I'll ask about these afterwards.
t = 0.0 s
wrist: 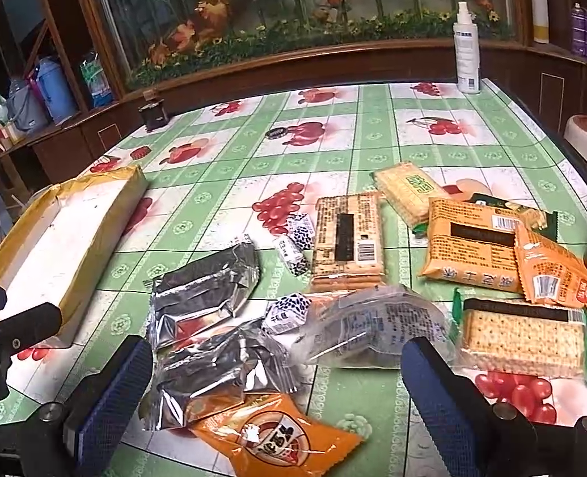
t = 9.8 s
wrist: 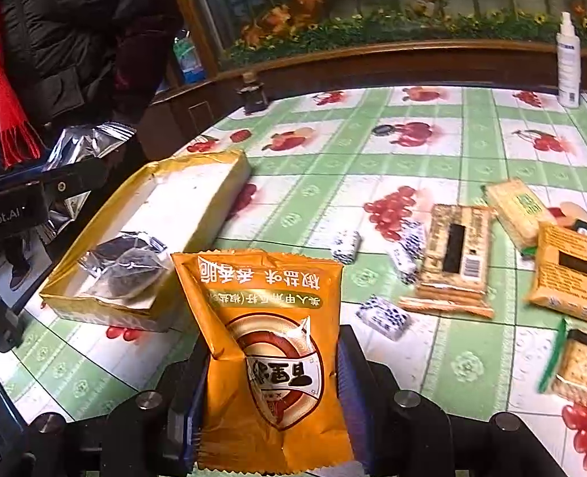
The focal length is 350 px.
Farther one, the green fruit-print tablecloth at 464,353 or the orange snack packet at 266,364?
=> green fruit-print tablecloth
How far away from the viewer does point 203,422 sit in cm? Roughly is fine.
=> 8
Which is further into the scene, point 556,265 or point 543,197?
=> point 543,197
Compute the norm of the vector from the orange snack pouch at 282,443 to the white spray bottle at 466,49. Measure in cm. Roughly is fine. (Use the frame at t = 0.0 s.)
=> 64
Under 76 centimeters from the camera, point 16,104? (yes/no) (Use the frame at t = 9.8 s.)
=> yes
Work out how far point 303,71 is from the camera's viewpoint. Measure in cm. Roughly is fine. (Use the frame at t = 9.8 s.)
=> 135
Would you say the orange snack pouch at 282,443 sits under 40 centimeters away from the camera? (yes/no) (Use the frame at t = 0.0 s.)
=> yes
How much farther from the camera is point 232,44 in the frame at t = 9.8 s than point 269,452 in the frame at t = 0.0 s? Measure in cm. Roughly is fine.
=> 130
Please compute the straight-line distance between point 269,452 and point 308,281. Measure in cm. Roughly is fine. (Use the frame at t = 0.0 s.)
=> 14
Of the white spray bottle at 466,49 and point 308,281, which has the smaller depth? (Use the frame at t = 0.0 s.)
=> point 308,281
